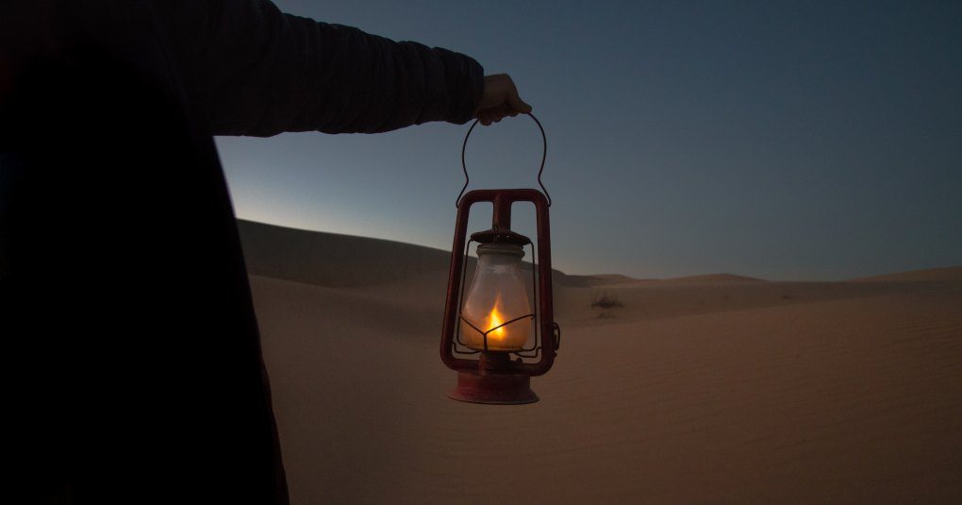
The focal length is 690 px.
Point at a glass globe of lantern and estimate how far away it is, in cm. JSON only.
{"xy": [497, 301], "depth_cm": 91.5}
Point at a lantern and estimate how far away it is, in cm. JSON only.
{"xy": [498, 299], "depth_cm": 91.5}
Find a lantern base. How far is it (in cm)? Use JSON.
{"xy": [493, 389], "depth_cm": 89.2}
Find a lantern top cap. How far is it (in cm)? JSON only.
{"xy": [500, 238], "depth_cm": 93.5}
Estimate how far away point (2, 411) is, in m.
0.38
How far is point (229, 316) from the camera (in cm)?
40.2
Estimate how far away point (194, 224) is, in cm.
39.0
